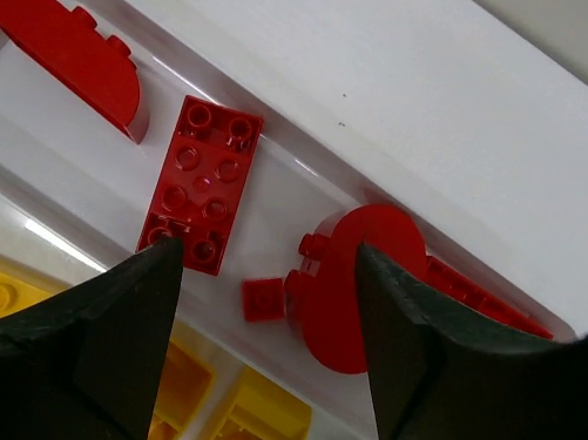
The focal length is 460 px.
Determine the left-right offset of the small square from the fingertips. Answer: 3 millimetres left to line up with the small square.
